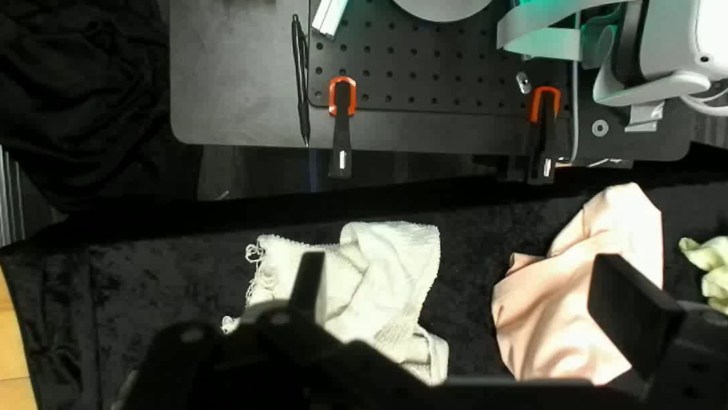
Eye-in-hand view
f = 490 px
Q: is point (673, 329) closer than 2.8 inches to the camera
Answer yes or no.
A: no
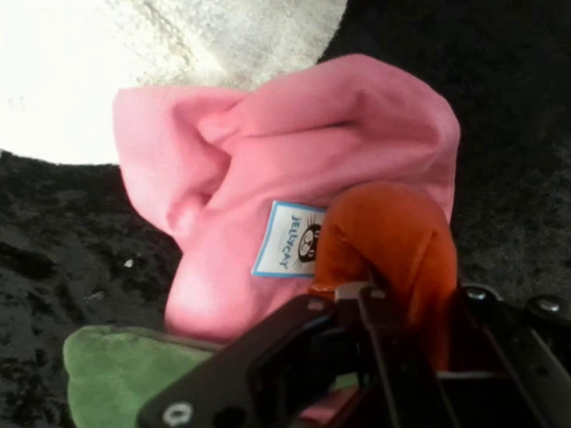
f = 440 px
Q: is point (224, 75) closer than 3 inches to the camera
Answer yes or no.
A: no
